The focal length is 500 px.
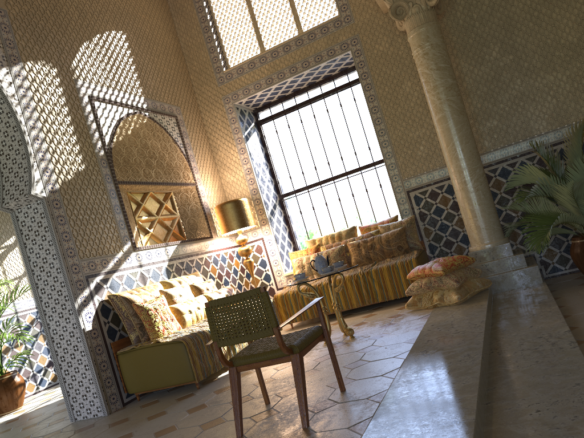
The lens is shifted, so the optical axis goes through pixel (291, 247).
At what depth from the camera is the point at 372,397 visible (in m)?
4.39

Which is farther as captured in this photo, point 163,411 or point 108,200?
point 108,200

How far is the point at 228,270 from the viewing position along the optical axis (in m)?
10.7

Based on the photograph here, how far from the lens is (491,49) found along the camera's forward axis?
360 inches

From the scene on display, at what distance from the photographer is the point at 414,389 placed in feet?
14.0

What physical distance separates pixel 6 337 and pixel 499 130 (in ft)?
34.6

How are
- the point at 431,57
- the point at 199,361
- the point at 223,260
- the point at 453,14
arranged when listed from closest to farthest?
the point at 199,361 < the point at 431,57 < the point at 453,14 < the point at 223,260

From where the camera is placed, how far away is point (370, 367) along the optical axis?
537cm

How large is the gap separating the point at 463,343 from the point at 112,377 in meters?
4.80

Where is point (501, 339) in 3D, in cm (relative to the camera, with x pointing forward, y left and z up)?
(562, -233, -103)

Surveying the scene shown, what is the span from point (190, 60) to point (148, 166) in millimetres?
3630

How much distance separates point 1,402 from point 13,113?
5848mm

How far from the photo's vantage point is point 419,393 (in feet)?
13.6

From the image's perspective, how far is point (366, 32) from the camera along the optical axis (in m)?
9.97

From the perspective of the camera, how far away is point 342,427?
12.7ft

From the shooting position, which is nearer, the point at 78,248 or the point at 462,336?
the point at 462,336

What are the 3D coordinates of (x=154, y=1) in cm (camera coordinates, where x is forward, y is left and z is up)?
(1106, 302, 538)

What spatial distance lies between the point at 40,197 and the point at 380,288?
5607 mm

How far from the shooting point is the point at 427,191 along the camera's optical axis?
983cm

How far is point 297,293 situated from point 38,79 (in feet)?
18.2

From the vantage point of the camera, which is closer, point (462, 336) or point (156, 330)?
point (462, 336)

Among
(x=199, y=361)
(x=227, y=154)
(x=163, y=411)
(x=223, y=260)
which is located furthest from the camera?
(x=227, y=154)

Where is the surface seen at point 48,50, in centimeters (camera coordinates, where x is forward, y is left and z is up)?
(776, 375, 302)
